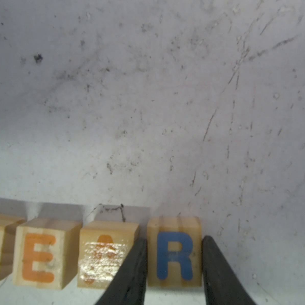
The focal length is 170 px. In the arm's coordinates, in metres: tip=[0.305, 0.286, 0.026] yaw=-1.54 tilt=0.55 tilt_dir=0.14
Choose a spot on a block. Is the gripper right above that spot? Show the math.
Block: pixel (103, 254)
Going straight down, the gripper lands at: (173, 247)
Offset right in the image ≈ -0.037 m
Offset up in the image ≈ -0.003 m
Image right, in the arm's axes = (cos(yaw), sin(yaw)) = (cos(-1.54), sin(-1.54)) = (0.031, -1.000)
Image up, in the arm's axes = (-sin(yaw), cos(yaw)) = (1.000, 0.031)
Move = offset right × image right + offset up × image up = -0.037 × (0.031, -1.000) + (-0.003) × (1.000, 0.031) = (-0.004, 0.037) m
Goal = tip + move = (0.305, 0.286) + (-0.004, 0.037) = (0.301, 0.323) m
Distance to move = √((-0.004)² + 0.037²) = 0.037 m
Lined up (within 0.02 m)? 0.037 ≥ 0.02, so no
